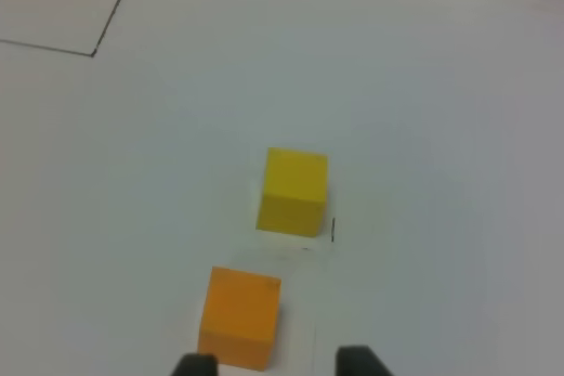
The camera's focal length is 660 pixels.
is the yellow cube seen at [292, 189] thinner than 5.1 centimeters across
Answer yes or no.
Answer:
Yes.
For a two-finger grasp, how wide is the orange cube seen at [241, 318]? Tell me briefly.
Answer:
Probably around 4.0 centimeters.
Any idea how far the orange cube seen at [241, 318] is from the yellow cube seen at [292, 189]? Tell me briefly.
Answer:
Just about 9.7 centimeters.
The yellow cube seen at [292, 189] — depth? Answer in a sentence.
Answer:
The yellow cube seen at [292, 189] sits about 41.1 centimeters away.
